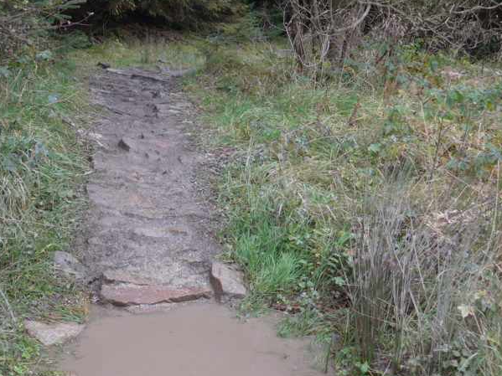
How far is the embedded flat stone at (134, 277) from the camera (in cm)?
421.1
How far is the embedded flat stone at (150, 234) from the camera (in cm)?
474.6
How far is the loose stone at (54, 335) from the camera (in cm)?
359.0
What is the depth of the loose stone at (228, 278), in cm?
418.4
